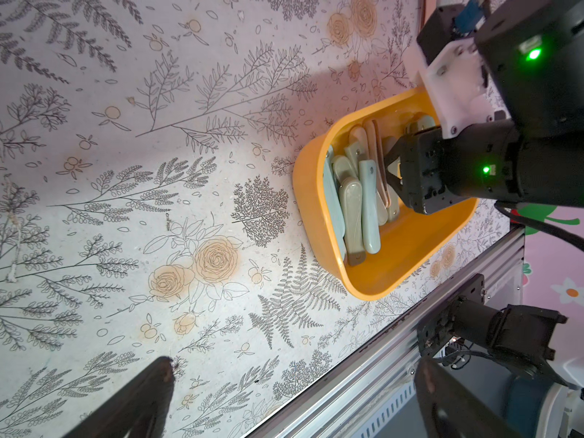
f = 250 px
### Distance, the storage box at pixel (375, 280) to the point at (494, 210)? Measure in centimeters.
I get 38.7 centimeters.

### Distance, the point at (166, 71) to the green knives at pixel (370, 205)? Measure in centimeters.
I get 21.2 centimeters.

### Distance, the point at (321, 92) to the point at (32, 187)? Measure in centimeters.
I get 24.3 centimeters.

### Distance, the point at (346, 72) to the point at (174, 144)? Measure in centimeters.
I get 19.4 centimeters.

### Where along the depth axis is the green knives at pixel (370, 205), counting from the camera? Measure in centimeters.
Roughly 26.1 centimeters.

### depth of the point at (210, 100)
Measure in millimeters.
It's roughly 209 millimeters from the lens.

